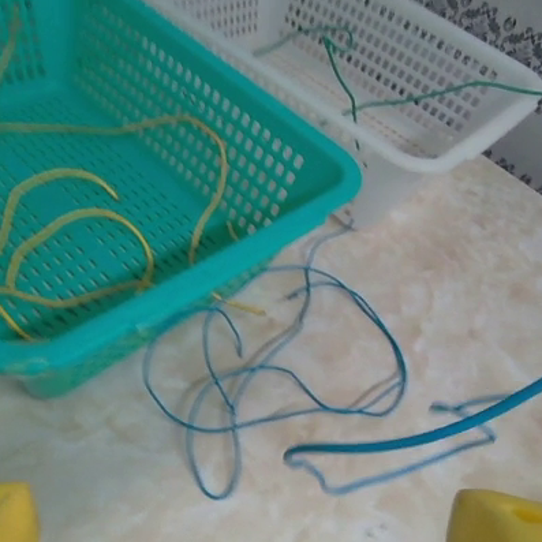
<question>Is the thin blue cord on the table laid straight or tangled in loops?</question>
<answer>It is tangled in loose loops.</answer>
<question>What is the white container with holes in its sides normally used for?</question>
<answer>It is normally used for holding and sorting small items.</answer>
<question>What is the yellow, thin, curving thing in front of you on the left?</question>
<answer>It is a length of yellow cord or string.</answer>
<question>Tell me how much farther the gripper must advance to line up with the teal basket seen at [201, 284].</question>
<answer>0.171 m</answer>
